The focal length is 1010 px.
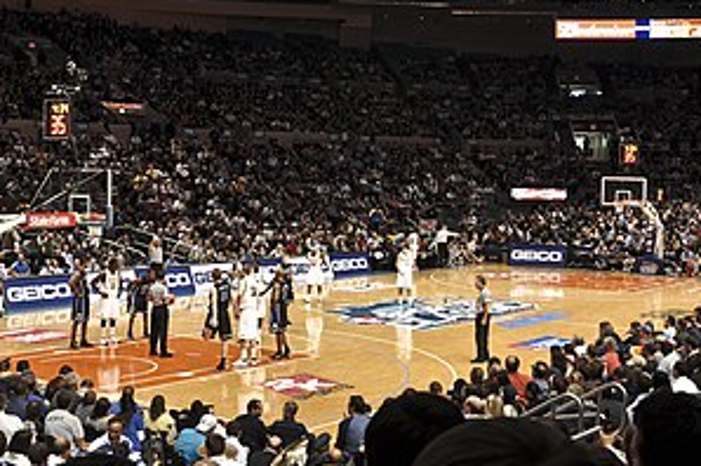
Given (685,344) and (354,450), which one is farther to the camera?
(685,344)

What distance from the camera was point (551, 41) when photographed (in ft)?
175

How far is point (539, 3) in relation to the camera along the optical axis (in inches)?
1941

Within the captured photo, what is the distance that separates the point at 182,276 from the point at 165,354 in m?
8.43

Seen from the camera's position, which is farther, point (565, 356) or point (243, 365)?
point (243, 365)

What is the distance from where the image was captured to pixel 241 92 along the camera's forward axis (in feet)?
147

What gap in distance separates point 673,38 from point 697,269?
1737cm

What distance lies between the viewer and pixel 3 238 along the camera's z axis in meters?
25.2

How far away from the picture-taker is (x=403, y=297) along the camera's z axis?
92.8 feet

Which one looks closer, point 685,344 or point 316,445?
point 316,445

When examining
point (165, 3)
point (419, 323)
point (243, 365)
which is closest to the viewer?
point (243, 365)

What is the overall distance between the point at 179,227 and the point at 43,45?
12.9m

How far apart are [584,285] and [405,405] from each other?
30347mm

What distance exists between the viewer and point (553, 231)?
1601 inches

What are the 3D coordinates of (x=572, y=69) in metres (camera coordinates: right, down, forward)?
(11.67, -8.58, 52.25)

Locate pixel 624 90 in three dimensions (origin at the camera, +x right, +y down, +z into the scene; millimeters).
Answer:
(14255, -7399, 51722)

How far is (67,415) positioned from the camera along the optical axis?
1048 cm

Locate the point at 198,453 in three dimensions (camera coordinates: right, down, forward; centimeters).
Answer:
(-149, 216, 1013)

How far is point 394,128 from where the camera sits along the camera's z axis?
46522mm

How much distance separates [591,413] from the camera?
446 inches

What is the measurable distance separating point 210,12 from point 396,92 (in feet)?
31.6

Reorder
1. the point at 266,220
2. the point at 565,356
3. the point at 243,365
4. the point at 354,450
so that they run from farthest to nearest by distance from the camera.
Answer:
the point at 266,220
the point at 243,365
the point at 565,356
the point at 354,450

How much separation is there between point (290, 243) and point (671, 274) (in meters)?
14.0
